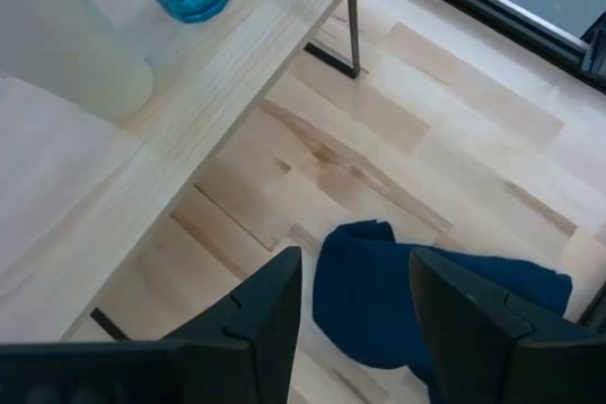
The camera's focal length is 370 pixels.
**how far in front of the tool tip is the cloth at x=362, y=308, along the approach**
194 millimetres

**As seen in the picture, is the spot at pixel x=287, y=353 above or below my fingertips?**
below

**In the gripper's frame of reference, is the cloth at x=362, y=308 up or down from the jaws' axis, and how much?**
down 160 millimetres

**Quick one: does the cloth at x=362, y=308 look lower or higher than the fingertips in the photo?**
lower

